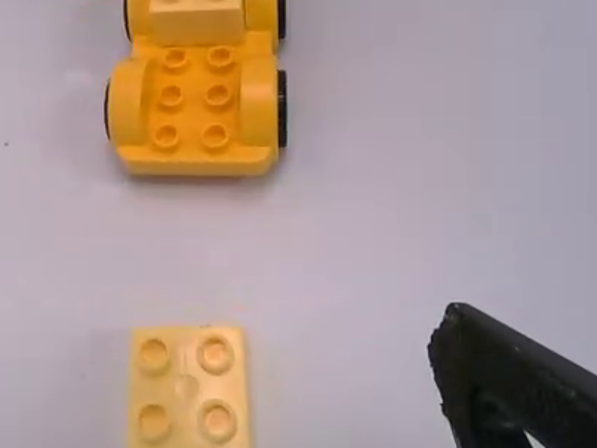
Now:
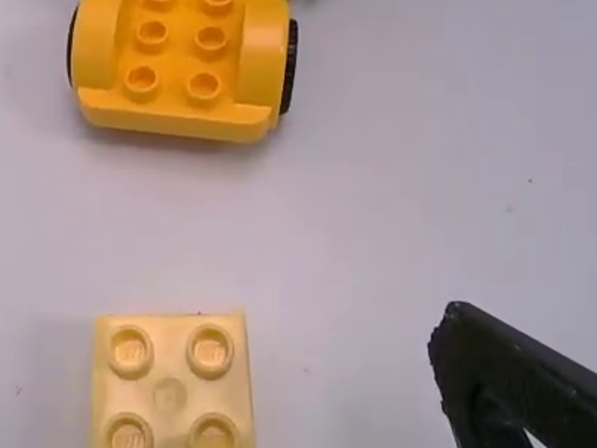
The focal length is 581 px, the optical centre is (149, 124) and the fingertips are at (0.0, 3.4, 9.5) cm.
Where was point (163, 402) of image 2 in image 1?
[179, 392]
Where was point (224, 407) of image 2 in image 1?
[225, 395]
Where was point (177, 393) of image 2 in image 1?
[189, 386]
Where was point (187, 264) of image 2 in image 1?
[204, 284]
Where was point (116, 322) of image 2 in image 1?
[143, 333]
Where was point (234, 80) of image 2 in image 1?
[238, 128]
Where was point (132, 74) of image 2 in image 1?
[158, 132]
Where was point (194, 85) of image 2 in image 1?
[208, 135]
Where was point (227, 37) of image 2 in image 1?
[230, 92]
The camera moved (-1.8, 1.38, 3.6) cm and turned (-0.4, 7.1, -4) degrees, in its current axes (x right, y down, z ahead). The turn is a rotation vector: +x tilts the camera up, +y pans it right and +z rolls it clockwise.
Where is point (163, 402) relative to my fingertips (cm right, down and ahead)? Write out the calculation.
Match in image 1: (179, 392)
Lens distortion: small
Corrected for the turn = (179, 392) rotated by (0.4, -7.1, 4) degrees = (88, 387)
Parallax in x = 88 - 163 = -75 px
Pixels from centre = 88 - 149 = -61 px
Depth = (focal length * move right - pixels from centre * move ahead) / parallax = (581 * (-1.8) - (-61) * 3.6) / (-75) = (-1045.8 - (-219.6)) / (-75) = -826.2 / (-75) = 11.0 cm
Right of the camera = (x - centre x) * depth / focal length = (163 - 149) * 11.0 / 581 = 0.3 cm
Down from the camera = (y - centre y) * depth / focal length = (402 - 124) * 11.0 / 581 = 5.3 cm
From the fingertips = (right, down, depth) - fingertips = (0.3, 5.3, 11.0) - (0.0, 3.4, 9.5) = (0.3, 1.9, 1.5) cm
Between the fingers? no
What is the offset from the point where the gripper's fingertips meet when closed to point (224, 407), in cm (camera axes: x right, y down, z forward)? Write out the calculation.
Match in image 1: (225, 395)
Lens distortion: small
Corrected for the turn = (225, 395) rotated by (0.4, -7.1, 4) degrees = (134, 390)
Parallax in x = 134 - 224 = -90 px
Pixels from centre = 134 - 149 = -15 px
Depth = (focal length * move right - pixels from centre * move ahead) / parallax = (581 * (-1.8) - (-15) * 3.6) / (-90) = (-1045.8 - (-54)) / (-90) = -991.8 / (-90) = 11.0 cm
Right of the camera = (x - centre x) * depth / focal length = (224 - 149) * 11.0 / 581 = 1.4 cm
Down from the camera = (y - centre y) * depth / focal length = (407 - 124) * 11.0 / 581 = 5.4 cm
From the fingertips = (right, down, depth) - fingertips = (1.4, 5.4, 11.0) - (0.0, 3.4, 9.5) = (1.4, 2.0, 1.5) cm
Between the fingers? no
